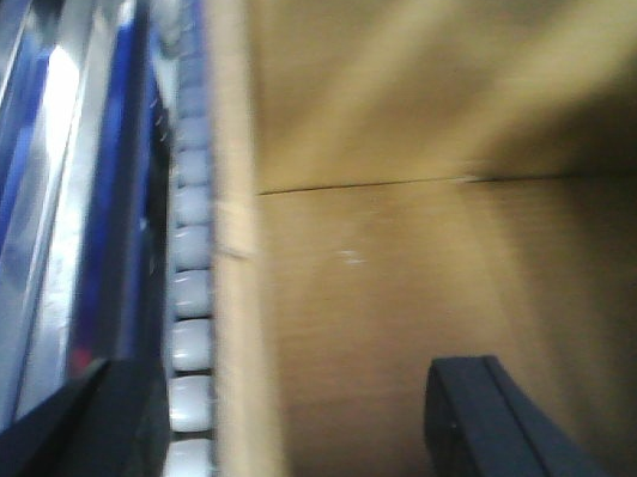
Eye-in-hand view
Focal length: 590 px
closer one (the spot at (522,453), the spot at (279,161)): the spot at (522,453)
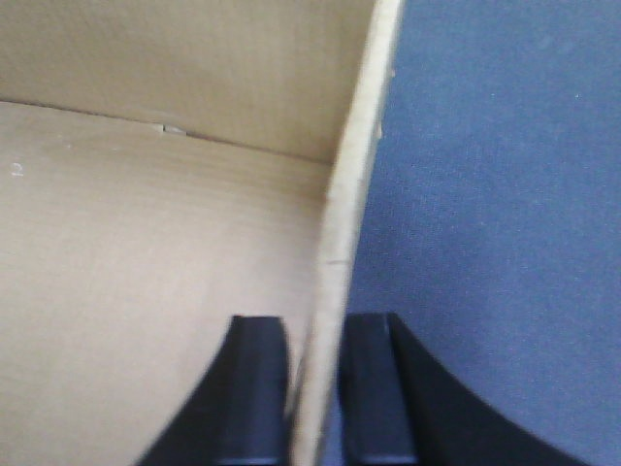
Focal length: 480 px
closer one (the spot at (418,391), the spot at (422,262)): the spot at (418,391)
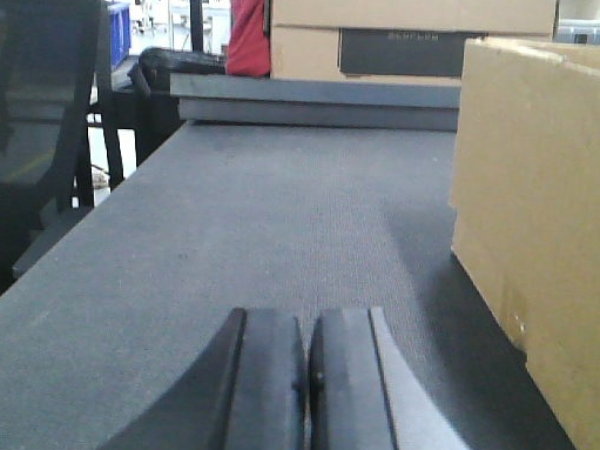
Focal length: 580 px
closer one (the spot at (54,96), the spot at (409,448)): the spot at (409,448)
